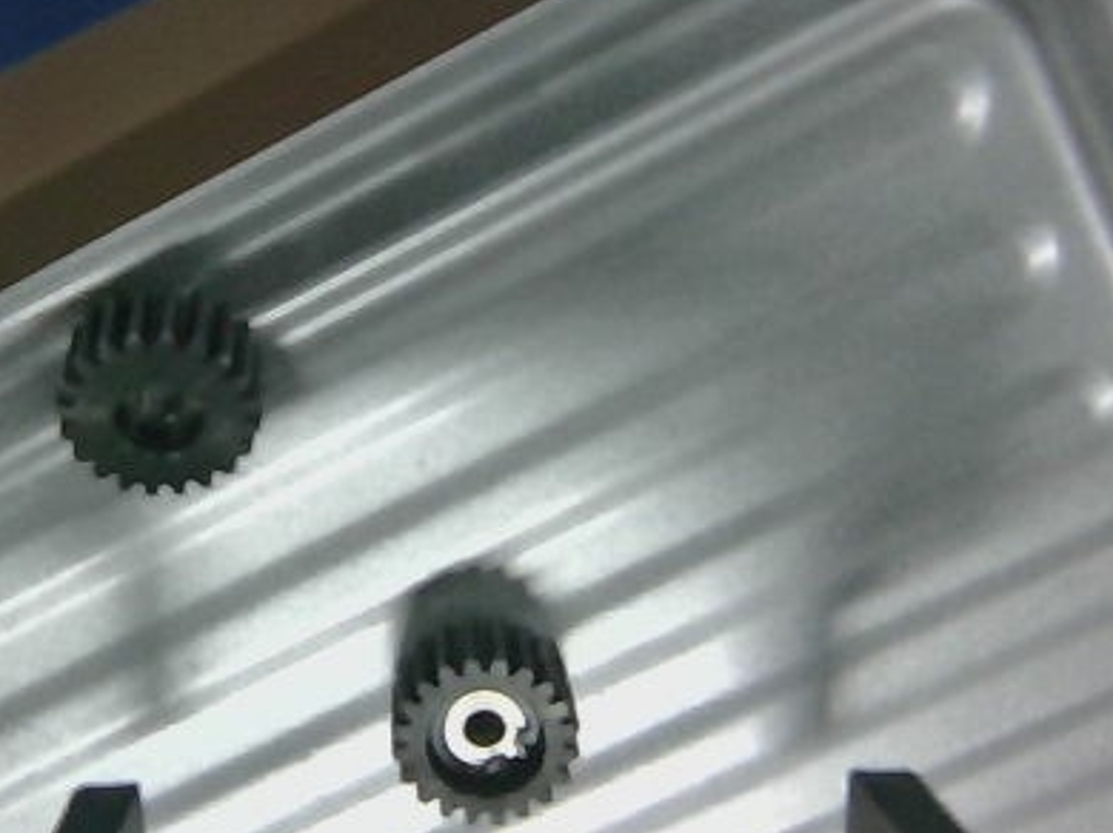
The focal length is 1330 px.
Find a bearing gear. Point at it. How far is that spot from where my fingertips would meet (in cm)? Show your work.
Where the fingertips would meet: at (488, 822), depth ≈ 16.0 cm
Bearing gear: at (161, 400), depth ≈ 14.9 cm
Forward = object depth − fingertip depth = 14.9 − 16.0 = -1.1 cm
Right of the fingertips ≈ -3.7 cm
Down from the fingertips ≈ -5.1 cm
Distance = √(forward² + right² + down²) = √((-1.1)² + (-3.7)² + (-5.1)²) = 6.4 cm
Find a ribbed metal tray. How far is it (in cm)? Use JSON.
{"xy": [806, 295], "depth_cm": 15.5}
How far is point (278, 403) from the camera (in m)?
0.159
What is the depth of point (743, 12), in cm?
14.7
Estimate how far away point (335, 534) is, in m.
0.163
